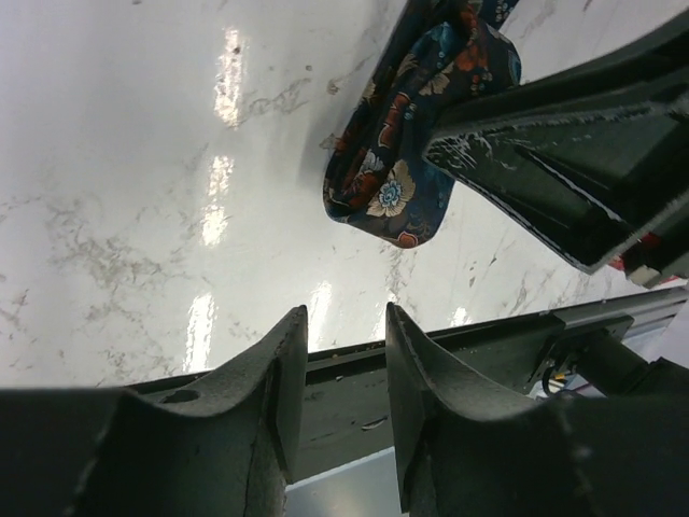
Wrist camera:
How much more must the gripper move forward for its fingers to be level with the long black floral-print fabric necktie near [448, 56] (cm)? 9.1 cm in the pointing direction.
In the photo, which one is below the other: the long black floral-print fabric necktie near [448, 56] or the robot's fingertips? In the photo, the robot's fingertips are below the long black floral-print fabric necktie near [448, 56].
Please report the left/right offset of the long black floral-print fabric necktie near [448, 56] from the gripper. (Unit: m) 0.041 m right.
